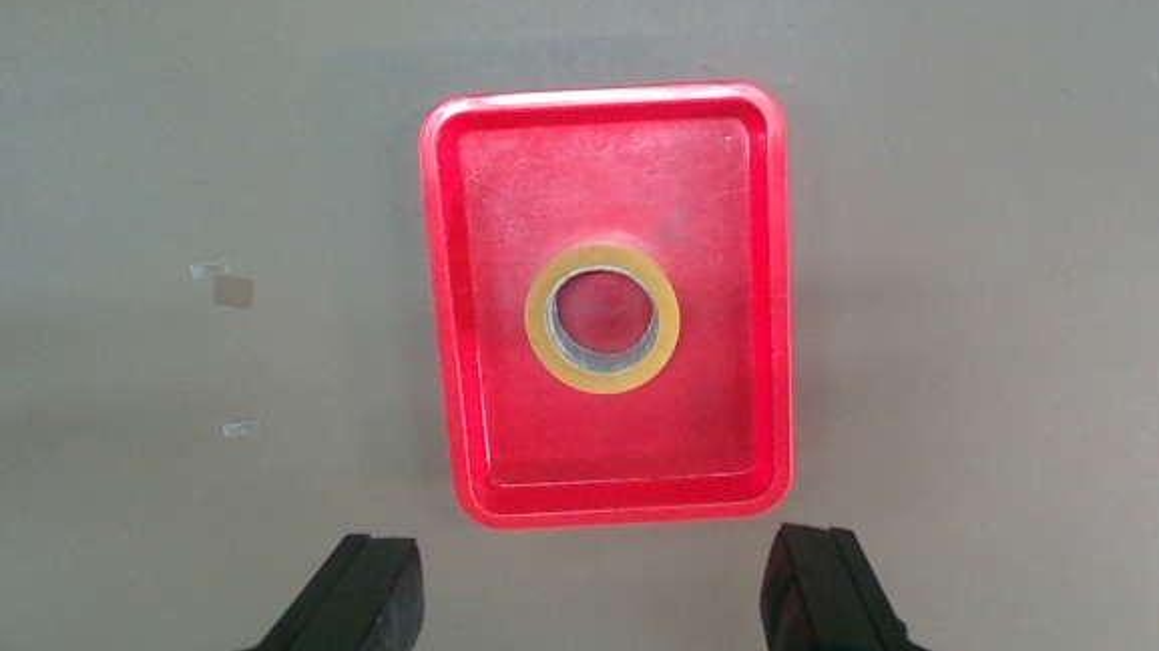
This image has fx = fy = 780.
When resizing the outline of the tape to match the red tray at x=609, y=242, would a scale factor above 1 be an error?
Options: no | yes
no
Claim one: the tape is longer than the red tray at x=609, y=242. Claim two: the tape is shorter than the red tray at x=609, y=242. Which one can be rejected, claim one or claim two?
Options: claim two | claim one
claim one
